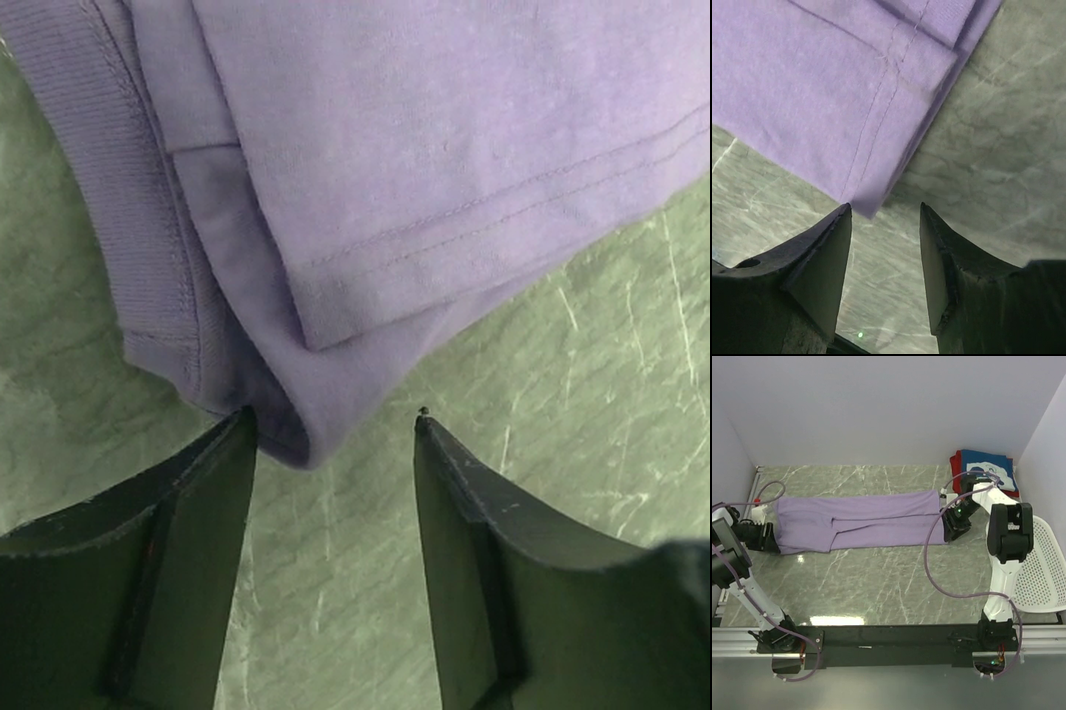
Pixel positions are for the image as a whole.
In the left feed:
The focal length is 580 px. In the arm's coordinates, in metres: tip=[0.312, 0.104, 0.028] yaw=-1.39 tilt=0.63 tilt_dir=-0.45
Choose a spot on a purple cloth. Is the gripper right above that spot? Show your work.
Purple cloth: at (316, 429)
Where the gripper would land: (334, 427)
Error right in the picture ≈ -0.007 m
Error up in the picture ≈ 0.004 m
Picture right, in the arm's axes = (cos(yaw), sin(yaw)) = (cos(-1.39), sin(-1.39)) = (0.180, -0.984)
Picture up, in the arm's axes = (-sin(yaw), cos(yaw)) = (0.984, 0.180)
Move = error right * picture right + error up * picture up = -0.007 * (0.180, -0.984) + 0.004 * (0.984, 0.180) = (0.003, 0.008) m
New position = tip + move = (0.312, 0.104) + (0.003, 0.008) = (0.315, 0.112) m
Length of the move = sqrt(0.003^2 + 0.008^2) = 0.009 m
Lined up (within 0.02 m)? 0.009 < 0.02, so yes
